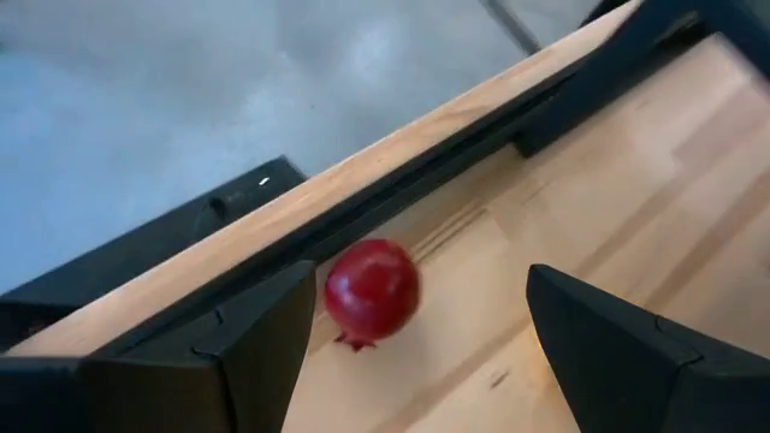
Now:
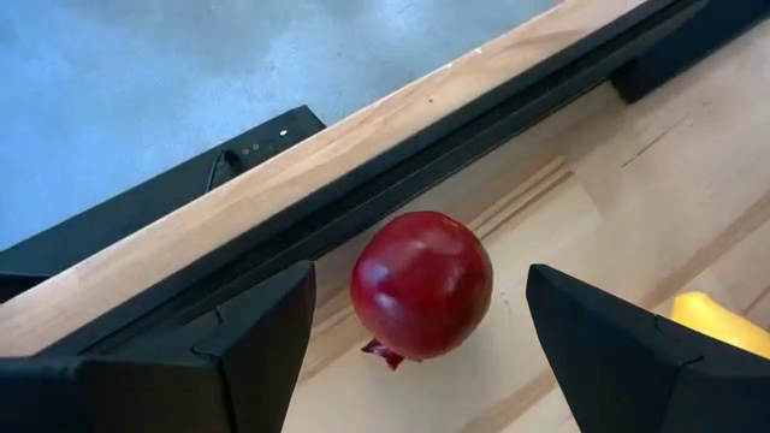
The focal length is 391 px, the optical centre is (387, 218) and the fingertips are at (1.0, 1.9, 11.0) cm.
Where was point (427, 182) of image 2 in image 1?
[378, 219]
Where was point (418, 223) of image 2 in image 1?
[371, 247]
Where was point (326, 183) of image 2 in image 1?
[304, 223]
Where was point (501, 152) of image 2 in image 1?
[432, 196]
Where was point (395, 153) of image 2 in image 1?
[354, 199]
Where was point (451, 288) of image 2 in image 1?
[392, 290]
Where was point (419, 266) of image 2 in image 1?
[372, 276]
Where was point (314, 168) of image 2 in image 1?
[295, 213]
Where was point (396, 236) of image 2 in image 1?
[356, 257]
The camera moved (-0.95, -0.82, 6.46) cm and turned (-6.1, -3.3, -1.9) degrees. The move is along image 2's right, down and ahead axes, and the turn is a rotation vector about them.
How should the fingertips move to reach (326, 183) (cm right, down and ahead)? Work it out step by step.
Match in image 1: (304, 223)
Lens distortion: small
Corrected for the turn = (304, 223) rotated by (6.1, 3.3, 1.9) degrees = (328, 179)
Disparity in y = 179 - 183 = -4 px, too small to triangulate
Estimated depth ≈ 16.0 cm
Right of the camera = (x - centre x) * depth / focal length = (326 - 387) * 16.0 / 391 = -2.5 cm
Down from the camera = (y - centre y) * depth / focal length = (183 - 218) * 16.0 / 391 = -1.4 cm
From the fingertips = (right, down, depth) - fingertips = (-2.5, -1.4, 16.0) - (1.0, 1.9, 11.0) = (-3.5, -3.3, 5.0) cm
Would the fingertips close on that exact spot? no
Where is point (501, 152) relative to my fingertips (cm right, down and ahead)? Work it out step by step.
Match in image 1: (432, 196)
Lens distortion: small
Corrected for the turn = (432, 196) rotated by (6.1, 3.3, 1.9) degrees = (457, 155)
Disparity in x = 457 - 501 = -44 px
Pixels from centre = 457 - 387 = 70 px
Depth = (focal length * move right - pixels from centre * move ahead) / disparity = (391 * (-0.95) - 70 * 6.46) / (-44) = (-371.45 - 452.2) / (-44) = -823.65 / (-44) = 18.7 cm
Right of the camera = (x - centre x) * depth / focal length = (501 - 387) * 18.7 / 391 = 5.5 cm
Down from the camera = (y - centre y) * depth / focal length = (152 - 218) * 18.7 / 391 = -3.2 cm
From the fingertips = (right, down, depth) - fingertips = (5.5, -3.2, 18.7) - (1.0, 1.9, 11.0) = (4.5, -5.1, 7.7) cm
Would the fingertips close on that exact spot? no
